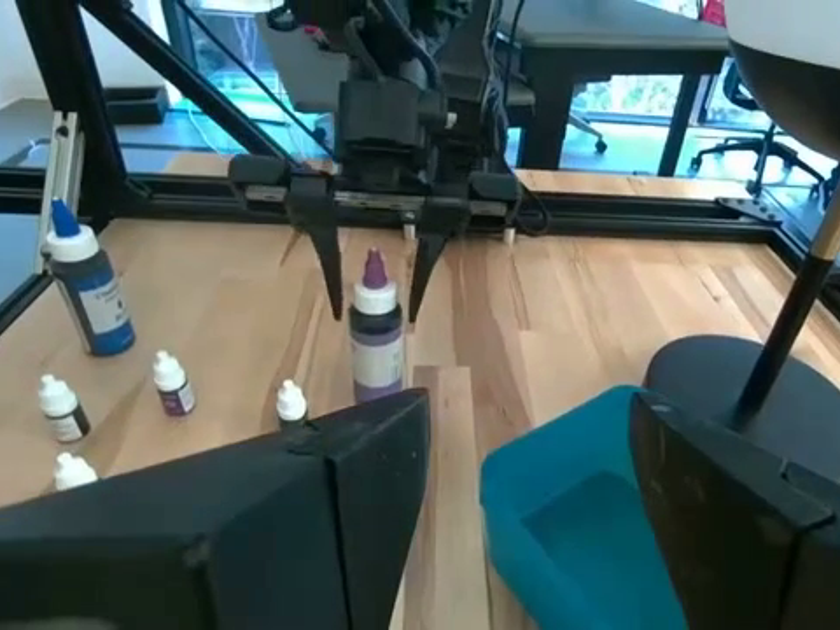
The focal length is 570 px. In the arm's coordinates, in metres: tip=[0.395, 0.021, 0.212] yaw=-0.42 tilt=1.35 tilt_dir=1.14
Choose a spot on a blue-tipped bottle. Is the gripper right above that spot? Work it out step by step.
Blue-tipped bottle: at (84, 287)
Going straight down, the gripper lands: below the picture
Gap right in the picture ≈ -0.274 m
Gap up in the picture ≈ 0.249 m
Picture right, in the arm's axes = (cos(yaw), sin(yaw)) = (cos(-0.42), sin(-0.42)) = (0.913, -0.408)
Picture up, in the arm's axes = (-sin(yaw), cos(yaw)) = (0.408, 0.913)
Move = gap right × picture right + gap up × picture up = -0.274 × (0.913, -0.408) + 0.249 × (0.408, 0.913) = (-0.149, 0.339) m
Target = tip + move = (0.395, 0.021) + (-0.149, 0.339) = (0.246, 0.360) m
Length of the move = √((-0.149)² + 0.339²) = 0.370 m
Lined up (within 0.02 m)? 0.370 ≥ 0.02, so no
